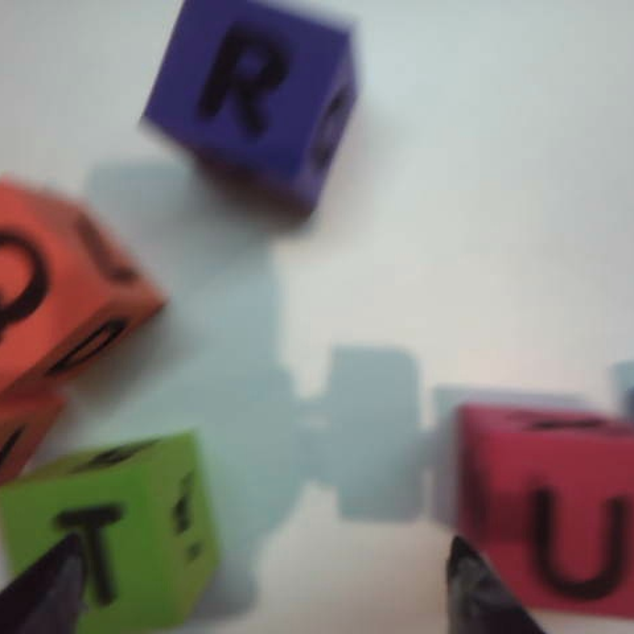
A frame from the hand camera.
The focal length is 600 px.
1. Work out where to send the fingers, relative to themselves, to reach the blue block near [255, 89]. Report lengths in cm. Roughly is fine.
Left 1 centimeter, up 5 centimeters, forward 12 centimeters.
